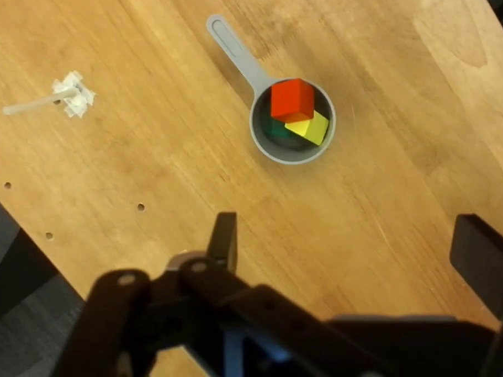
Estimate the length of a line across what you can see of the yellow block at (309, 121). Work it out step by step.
True size ≈ 2.9 cm
Edges: (301, 136), (315, 111)
Size in the image = √((315 - 301)² + (136 - 111)²) = 29 px
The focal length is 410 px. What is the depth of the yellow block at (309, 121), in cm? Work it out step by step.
Depth = focal length × true size / size in the image = 410 × 2.9 / 29 = 41.0 cm
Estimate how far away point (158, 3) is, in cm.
44.3
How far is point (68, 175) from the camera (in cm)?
50.2
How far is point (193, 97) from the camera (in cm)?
46.5
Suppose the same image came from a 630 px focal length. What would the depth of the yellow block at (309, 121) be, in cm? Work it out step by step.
Depth = focal length × true size / size in the image = 630 × 2.9 / 29 = 63.0 cm
